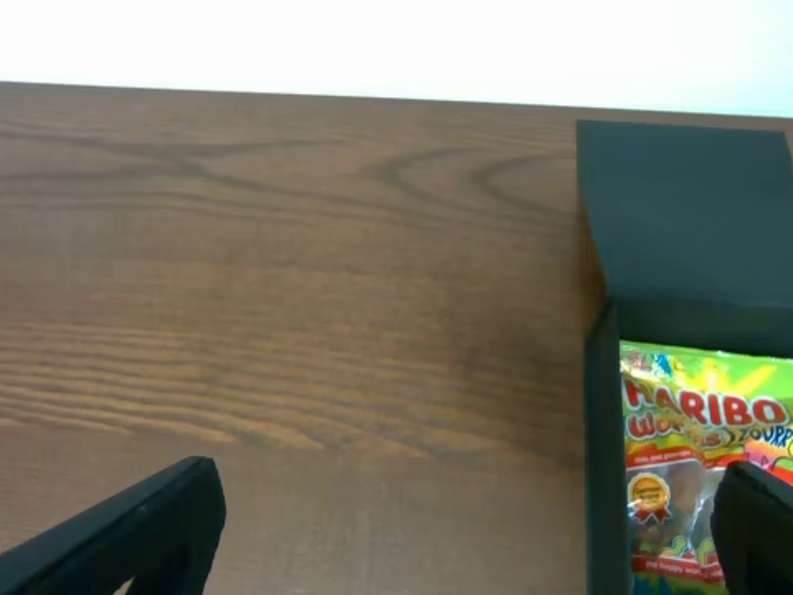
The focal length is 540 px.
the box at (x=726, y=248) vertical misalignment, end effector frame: down by 6.4 centimetres
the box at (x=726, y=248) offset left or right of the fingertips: right by 18.7 centimetres
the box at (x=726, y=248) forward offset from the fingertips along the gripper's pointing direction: 28.9 centimetres
